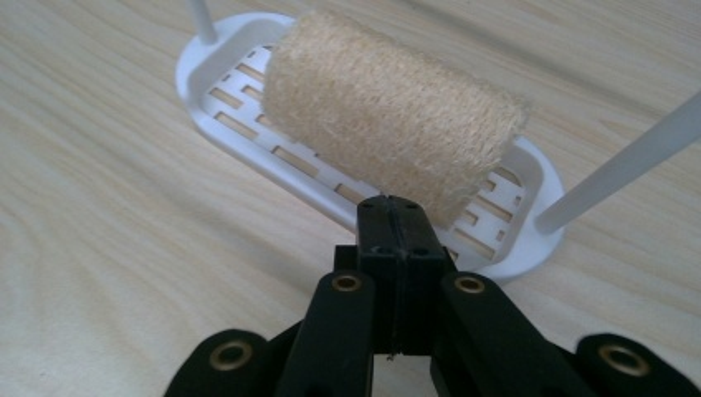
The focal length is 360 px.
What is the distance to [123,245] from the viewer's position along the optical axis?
13.4 centimetres

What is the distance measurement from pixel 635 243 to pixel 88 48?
0.259m

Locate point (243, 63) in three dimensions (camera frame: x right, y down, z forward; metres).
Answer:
(-0.050, -0.064, 0.170)

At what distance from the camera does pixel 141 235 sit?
0.444ft

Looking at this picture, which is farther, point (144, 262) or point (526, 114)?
point (144, 262)

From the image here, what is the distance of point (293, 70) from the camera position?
0.377ft

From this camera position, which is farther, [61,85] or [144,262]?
[61,85]

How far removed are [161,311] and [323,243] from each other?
61mm

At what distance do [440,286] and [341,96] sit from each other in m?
0.067

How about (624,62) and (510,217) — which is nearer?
(510,217)

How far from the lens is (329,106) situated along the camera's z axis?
4.47 inches

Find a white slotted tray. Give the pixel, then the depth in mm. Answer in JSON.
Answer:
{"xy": [529, 240], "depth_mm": 124}

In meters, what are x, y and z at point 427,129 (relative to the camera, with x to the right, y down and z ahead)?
(0.022, -0.020, 0.104)

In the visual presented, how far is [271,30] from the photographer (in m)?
0.170

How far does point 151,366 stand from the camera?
0.385ft

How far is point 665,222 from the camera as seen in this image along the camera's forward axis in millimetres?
147

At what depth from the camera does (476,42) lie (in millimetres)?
188

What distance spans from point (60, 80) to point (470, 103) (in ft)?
0.594
